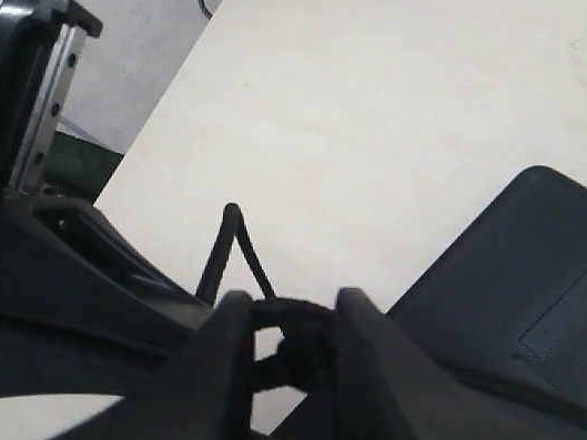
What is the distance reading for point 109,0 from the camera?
7.539ft

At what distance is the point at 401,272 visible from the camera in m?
0.37

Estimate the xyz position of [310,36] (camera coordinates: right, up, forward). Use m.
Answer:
(0.016, 0.178, 0.524)

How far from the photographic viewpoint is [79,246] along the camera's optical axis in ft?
0.52

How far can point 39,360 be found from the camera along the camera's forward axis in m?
0.13

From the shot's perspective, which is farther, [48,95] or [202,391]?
[48,95]

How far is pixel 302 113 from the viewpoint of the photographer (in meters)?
0.49

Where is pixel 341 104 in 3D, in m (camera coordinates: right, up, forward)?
(0.040, 0.098, 0.463)

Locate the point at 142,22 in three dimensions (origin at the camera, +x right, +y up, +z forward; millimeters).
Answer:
(-573, 750, 2047)

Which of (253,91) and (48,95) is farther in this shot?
(253,91)

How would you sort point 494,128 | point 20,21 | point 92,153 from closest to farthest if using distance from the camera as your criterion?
1. point 20,21
2. point 494,128
3. point 92,153

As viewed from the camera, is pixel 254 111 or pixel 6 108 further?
pixel 254 111

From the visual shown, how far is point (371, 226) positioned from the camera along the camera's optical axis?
0.40 metres

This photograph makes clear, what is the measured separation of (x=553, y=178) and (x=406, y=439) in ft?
0.80

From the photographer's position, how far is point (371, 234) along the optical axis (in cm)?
39.5

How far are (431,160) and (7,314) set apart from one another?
316mm

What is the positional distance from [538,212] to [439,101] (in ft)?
0.53

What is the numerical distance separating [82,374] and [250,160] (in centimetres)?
37.8

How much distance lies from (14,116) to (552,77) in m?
0.34

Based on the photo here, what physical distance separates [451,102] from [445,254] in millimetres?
159

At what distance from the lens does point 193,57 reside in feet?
2.06

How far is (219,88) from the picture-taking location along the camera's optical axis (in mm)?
574

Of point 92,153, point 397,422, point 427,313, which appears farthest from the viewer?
point 92,153
